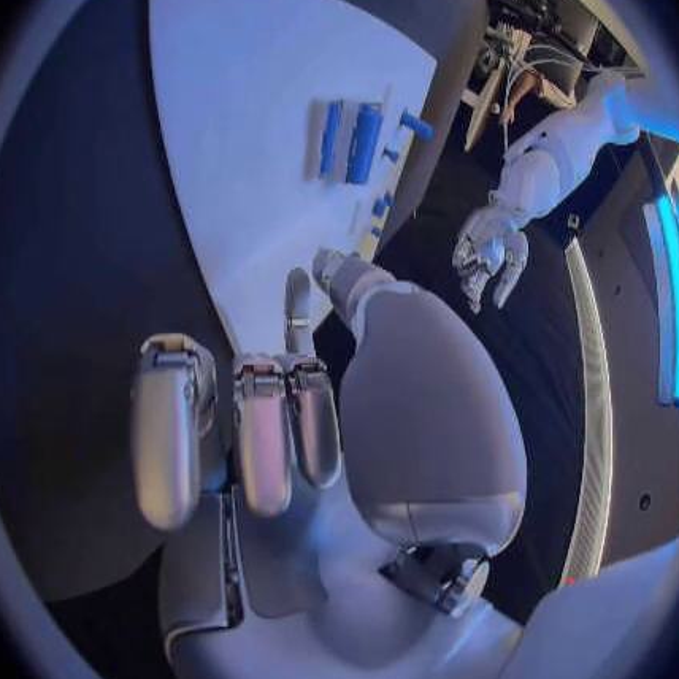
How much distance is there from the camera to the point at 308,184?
0.582 feet

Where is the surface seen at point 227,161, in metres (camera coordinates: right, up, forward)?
(-0.068, 0.086, 0.101)

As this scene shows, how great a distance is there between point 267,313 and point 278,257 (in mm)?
59

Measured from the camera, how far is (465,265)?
0.330m

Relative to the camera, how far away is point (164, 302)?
113 mm

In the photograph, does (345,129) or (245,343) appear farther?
(245,343)

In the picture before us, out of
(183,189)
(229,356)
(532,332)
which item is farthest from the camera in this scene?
(532,332)

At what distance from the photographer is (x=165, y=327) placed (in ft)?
0.402

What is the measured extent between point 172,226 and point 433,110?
1.585ft

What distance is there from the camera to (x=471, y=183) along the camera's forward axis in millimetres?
1397

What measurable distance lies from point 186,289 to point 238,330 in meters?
0.085

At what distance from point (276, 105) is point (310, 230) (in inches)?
4.90

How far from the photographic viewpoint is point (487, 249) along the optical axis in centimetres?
30.5

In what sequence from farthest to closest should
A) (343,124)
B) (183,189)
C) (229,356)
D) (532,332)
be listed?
1. (532,332)
2. (229,356)
3. (343,124)
4. (183,189)

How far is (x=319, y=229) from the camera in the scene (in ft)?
0.782

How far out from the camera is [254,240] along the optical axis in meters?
0.162

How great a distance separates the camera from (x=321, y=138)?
0.152m

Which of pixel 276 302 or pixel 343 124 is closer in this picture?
pixel 343 124

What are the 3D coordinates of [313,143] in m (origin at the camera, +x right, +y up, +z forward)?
(-0.022, 0.131, 0.149)

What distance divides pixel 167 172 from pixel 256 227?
8.3cm

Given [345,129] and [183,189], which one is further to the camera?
[345,129]

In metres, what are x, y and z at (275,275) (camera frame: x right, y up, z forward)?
(-0.068, 0.054, 0.216)

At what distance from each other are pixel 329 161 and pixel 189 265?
5.13 inches
